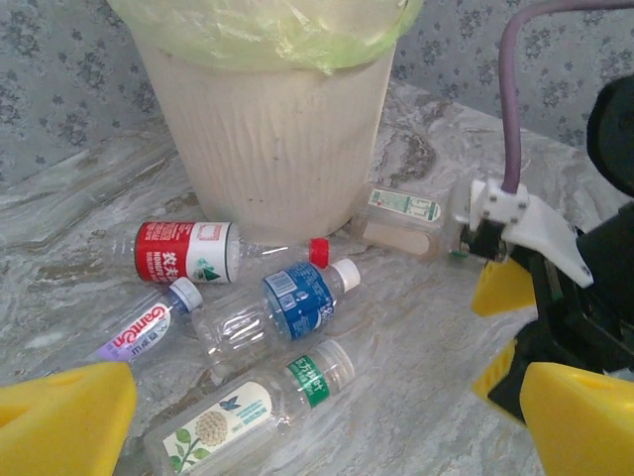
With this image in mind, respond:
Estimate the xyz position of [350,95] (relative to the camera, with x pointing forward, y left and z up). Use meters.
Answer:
(0.321, -0.023, 0.118)

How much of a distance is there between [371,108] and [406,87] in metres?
0.386

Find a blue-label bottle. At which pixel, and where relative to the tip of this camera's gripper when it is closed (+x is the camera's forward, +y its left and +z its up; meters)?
[287,301], offset (0.247, 0.031, -0.020)

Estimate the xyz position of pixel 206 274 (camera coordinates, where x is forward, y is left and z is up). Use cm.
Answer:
(38.7, 11.5, -3.5)

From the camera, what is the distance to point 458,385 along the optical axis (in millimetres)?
355

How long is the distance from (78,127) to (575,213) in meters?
0.690

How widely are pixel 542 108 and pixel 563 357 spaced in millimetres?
611

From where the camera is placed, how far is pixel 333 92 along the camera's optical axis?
307 millimetres

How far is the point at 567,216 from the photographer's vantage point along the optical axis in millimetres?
498

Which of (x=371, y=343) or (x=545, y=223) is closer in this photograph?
(x=545, y=223)

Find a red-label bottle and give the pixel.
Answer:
(188, 251)

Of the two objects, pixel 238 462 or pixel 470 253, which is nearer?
pixel 470 253

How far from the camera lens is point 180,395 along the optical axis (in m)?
0.344

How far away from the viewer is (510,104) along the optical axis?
186mm

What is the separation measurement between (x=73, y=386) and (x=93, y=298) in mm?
384

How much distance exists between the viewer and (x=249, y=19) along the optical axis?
0.784ft

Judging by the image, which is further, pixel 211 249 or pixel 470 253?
pixel 211 249

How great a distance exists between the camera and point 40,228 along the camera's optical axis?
1.535 ft

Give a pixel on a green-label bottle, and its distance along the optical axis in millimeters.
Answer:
[247, 407], 283 millimeters

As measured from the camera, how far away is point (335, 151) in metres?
0.363
